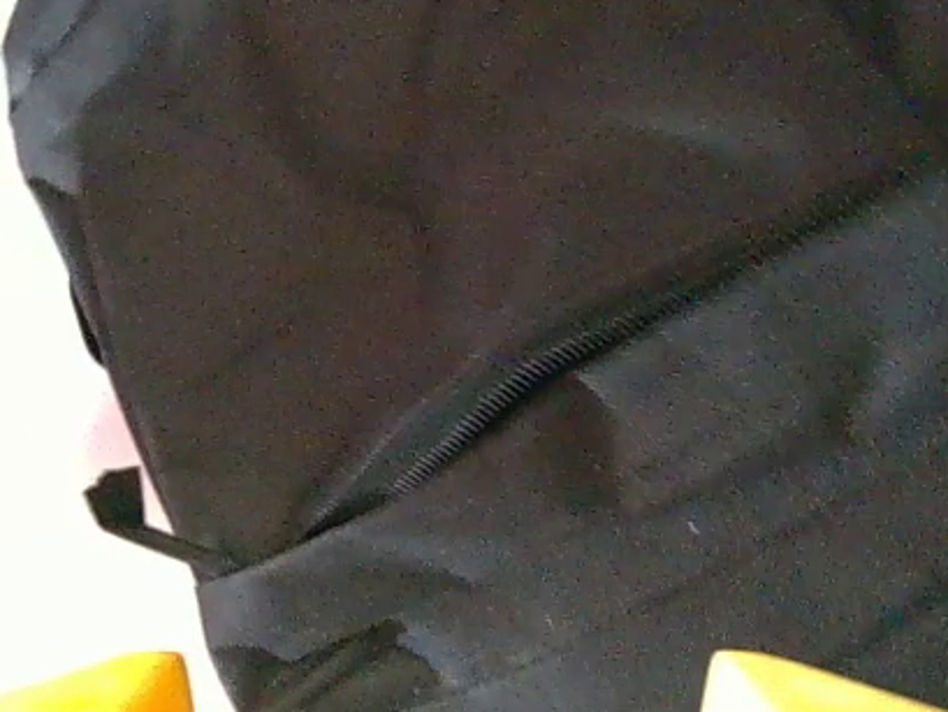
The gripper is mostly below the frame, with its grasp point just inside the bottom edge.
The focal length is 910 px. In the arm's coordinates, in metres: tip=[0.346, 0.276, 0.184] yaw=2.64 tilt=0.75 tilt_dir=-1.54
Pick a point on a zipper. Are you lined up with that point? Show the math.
Zipper: at (622, 328)
Where the gripper would land if lowered straight down: (673, 608)
Error right in the picture ≈ -0.002 m
Error up in the picture ≈ 0.056 m
Picture right, in the arm's axes = (cos(yaw), sin(yaw)) = (cos(2.64), sin(2.64)) = (-0.877, 0.481)
Picture up, in the arm's axes = (-sin(yaw), cos(yaw)) = (-0.481, -0.877)
Move = error right · picture right + error up · picture up = -0.002 · (-0.877, 0.481) + 0.056 · (-0.481, -0.877) = (-0.025, -0.050) m
Goal = tip + move = (0.346, 0.276) + (-0.025, -0.050) = (0.321, 0.226) m
Length of the move = √((-0.025)² + (-0.050)²) = 0.056 m
Lined up (within 0.02 m)? 0.056 ≥ 0.02, so no
